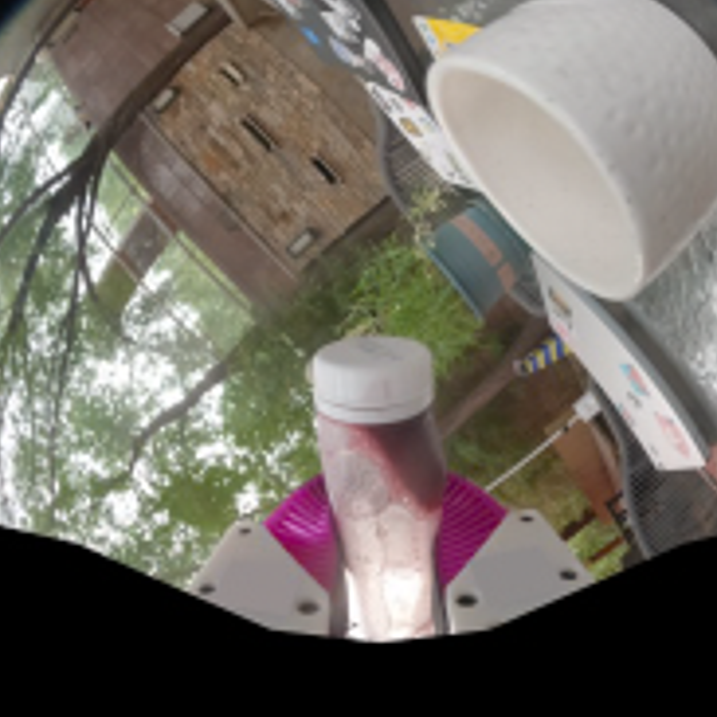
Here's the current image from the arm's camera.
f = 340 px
Straight-line distance, pixel (280,52) to the wooden house-like structure at pixel (264,139): 0.93 m.
From the lens, the wooden house-like structure at pixel (264,139) is about 2.55 m away.
As for pixel (123,205) and pixel (221,107), the farther away is pixel (123,205).
The Euclidean distance from pixel (143,244) to pixel (252,158) measures 1.53 m.
The distance from the camera to pixel (123,233) comes out to 2.91 m.
Of the two, pixel (280,52) and pixel (143,244), the one nearest the camera is pixel (280,52).
From pixel (123,205) to pixel (268,217) it is 1.79 m.
Pixel (252,158) has a depth from the camera of 2.64 m.
